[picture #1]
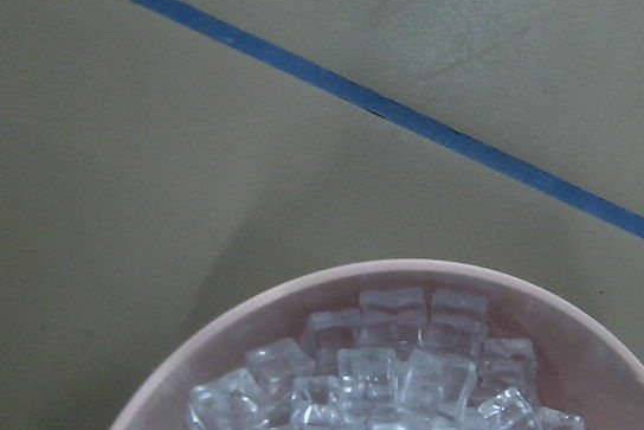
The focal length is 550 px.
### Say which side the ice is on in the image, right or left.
right

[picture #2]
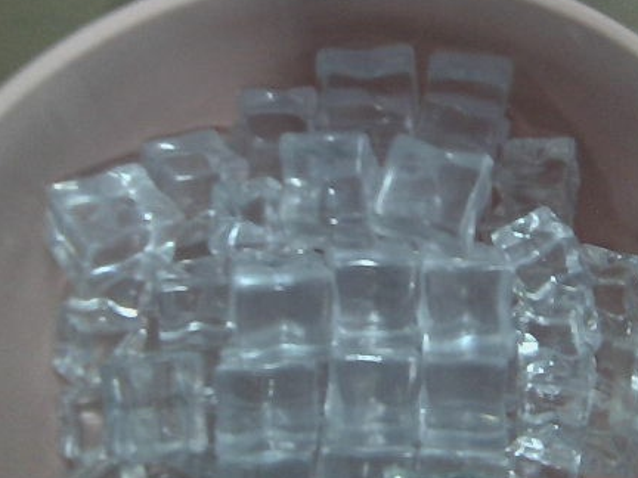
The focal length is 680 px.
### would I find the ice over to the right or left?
right

